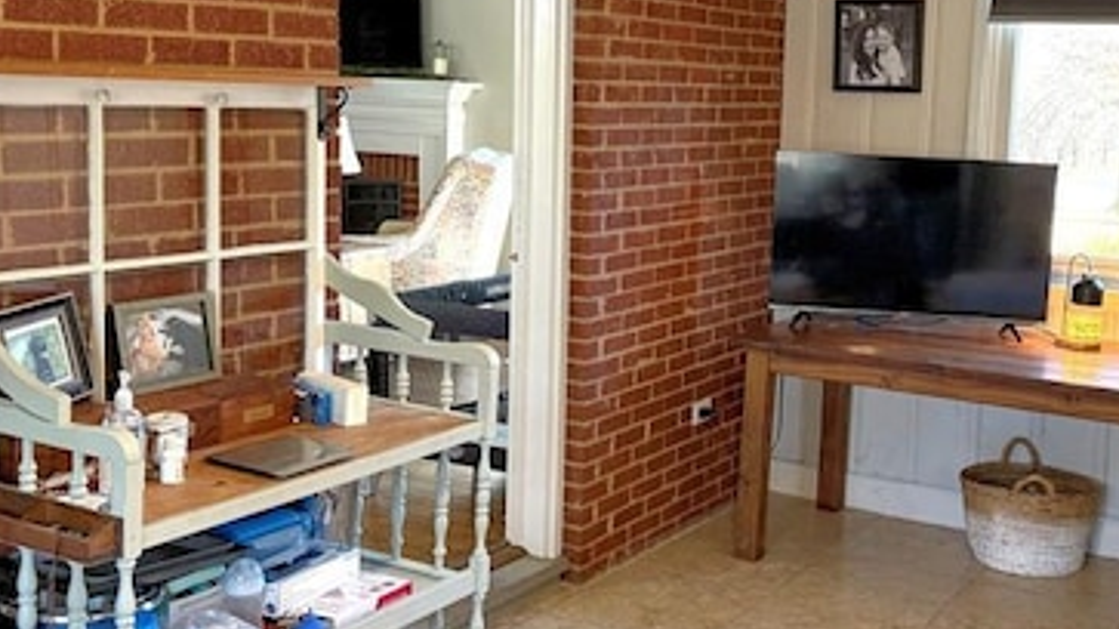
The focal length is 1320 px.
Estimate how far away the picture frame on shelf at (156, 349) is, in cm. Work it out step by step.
Opposite edges: (111, 343), (216, 343)
Physical size ≈ 20.2 cm
Size in the image = 216 - 111 = 105 px
Distance = focal length × physical size / size in the image = 1320 × 20.2 / 105 = 253.9 cm
